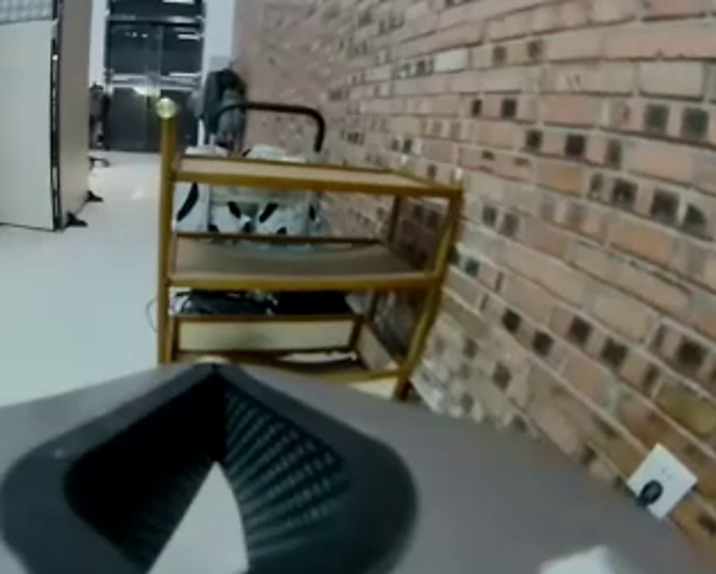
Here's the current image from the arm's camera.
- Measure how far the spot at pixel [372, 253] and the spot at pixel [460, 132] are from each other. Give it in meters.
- 0.394 meters
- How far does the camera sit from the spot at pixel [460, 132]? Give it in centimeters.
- 86.9 centimeters
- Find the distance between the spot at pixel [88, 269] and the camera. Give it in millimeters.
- 1321 millimeters
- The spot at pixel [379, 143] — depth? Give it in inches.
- 47.0 inches
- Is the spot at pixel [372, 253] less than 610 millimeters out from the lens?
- no
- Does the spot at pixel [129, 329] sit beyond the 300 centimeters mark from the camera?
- no
